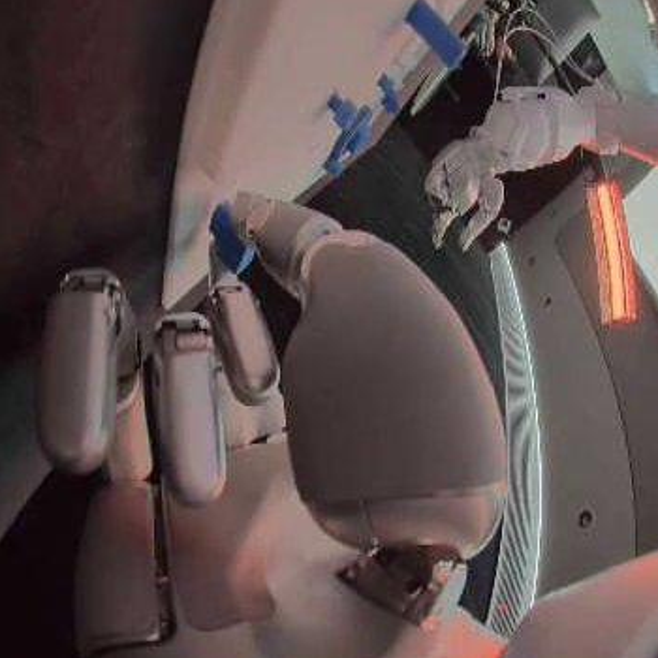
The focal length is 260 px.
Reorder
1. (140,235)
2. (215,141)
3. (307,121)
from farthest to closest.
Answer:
(307,121) > (140,235) > (215,141)

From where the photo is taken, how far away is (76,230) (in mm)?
52

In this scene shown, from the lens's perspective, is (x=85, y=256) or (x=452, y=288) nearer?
(x=85, y=256)

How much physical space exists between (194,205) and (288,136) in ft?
0.189

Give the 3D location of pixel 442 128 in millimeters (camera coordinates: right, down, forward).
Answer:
(1180, -1521, 2070)

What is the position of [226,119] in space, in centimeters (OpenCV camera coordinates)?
(-3.0, -5.1, 6.2)

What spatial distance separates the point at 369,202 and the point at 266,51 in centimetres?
149.4

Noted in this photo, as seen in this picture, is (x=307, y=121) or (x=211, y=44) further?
(x=307, y=121)

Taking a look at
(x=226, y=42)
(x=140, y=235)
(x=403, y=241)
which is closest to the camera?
(x=226, y=42)

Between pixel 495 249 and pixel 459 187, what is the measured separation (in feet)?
9.112

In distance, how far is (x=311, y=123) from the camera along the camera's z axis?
0.422ft

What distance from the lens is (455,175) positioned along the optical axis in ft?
1.237

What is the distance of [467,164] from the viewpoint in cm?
36.5

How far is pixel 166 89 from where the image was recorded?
0.161ft

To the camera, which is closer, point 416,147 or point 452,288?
point 452,288

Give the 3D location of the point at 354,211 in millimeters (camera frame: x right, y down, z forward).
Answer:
(146, -502, 1310)

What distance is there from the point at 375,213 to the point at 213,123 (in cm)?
146.6

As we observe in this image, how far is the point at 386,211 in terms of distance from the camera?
4.901 feet

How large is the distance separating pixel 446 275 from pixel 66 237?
6.118 ft

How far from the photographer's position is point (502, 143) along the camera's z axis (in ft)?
1.040

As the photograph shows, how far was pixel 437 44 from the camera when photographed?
0.097 meters

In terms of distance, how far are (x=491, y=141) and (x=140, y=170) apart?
0.476 metres

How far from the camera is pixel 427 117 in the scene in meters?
2.067
